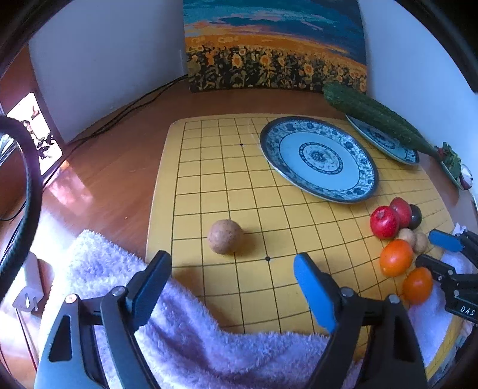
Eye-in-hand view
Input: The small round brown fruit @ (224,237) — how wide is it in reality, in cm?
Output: 2.2 cm
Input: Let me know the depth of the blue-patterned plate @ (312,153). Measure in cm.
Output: 19.3 cm
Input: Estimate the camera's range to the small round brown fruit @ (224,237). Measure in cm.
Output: 11.6 cm
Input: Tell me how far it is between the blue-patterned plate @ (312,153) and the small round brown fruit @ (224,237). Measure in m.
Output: 0.149 m
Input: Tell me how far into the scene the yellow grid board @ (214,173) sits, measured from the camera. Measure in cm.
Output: 17.8 cm
